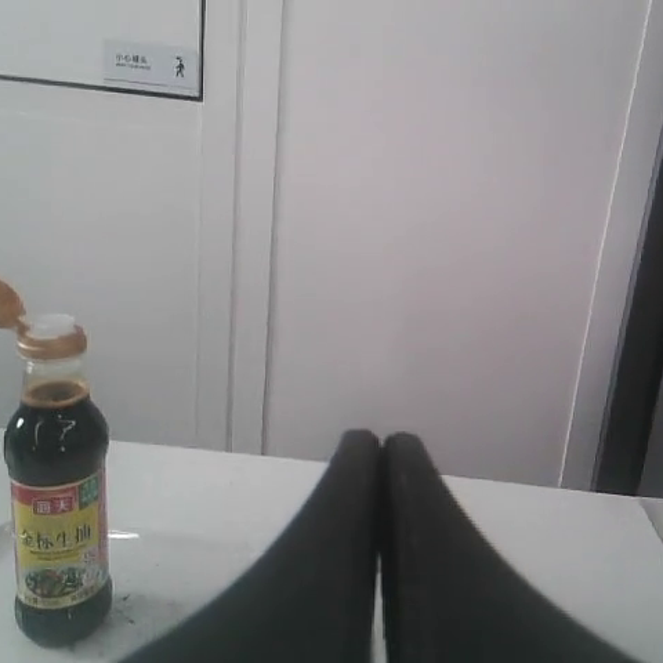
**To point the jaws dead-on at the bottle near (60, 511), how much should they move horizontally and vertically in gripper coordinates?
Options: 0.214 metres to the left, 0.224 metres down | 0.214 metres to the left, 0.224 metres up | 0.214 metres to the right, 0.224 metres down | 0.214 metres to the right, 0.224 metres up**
0.214 metres to the left, 0.224 metres down

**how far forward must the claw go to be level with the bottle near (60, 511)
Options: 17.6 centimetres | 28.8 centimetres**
28.8 centimetres

